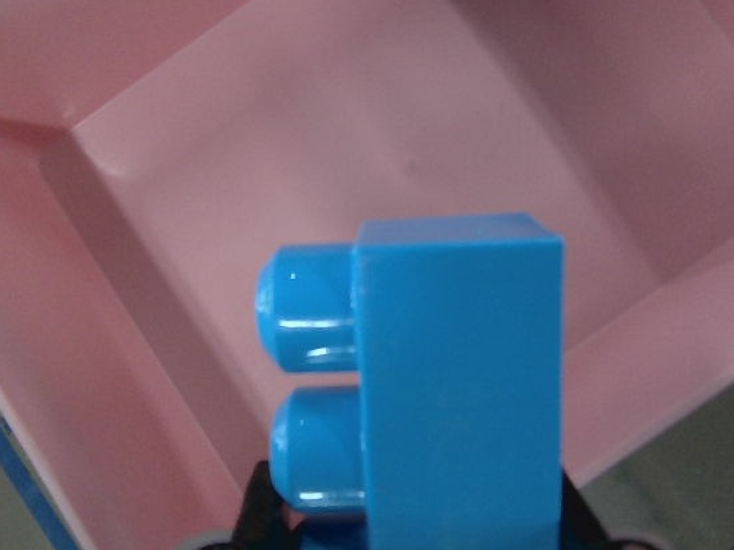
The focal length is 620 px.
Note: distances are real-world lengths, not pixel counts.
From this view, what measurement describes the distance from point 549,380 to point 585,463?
4.14 inches

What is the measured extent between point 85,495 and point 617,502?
0.729 ft

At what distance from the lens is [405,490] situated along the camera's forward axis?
0.111m

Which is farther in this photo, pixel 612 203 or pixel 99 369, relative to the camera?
pixel 612 203

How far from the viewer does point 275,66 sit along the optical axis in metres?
0.296

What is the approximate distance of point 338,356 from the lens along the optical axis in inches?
4.86

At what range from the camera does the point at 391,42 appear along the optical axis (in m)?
0.293

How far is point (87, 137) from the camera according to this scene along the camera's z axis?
30.2 centimetres

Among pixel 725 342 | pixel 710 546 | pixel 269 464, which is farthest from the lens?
pixel 710 546

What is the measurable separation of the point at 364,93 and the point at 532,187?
90 millimetres

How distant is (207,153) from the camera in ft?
0.976

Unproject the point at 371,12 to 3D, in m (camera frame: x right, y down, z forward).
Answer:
(0.002, -0.125, 0.294)

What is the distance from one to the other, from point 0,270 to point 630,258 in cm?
26.0

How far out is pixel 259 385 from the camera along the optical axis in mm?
293

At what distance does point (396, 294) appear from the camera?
10.5 centimetres

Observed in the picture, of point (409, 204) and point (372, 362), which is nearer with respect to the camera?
point (372, 362)

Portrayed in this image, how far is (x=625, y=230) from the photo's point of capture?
0.283 m

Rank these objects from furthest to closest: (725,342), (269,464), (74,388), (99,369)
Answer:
(99,369) → (74,388) → (725,342) → (269,464)

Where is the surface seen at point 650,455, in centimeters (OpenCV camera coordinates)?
(12.8, 8.1, 28.3)

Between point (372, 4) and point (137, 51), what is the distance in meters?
0.112

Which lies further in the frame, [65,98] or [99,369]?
[65,98]

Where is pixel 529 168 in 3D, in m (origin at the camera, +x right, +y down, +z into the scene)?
(0.075, -0.049, 0.286)

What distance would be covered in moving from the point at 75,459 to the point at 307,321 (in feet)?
0.417
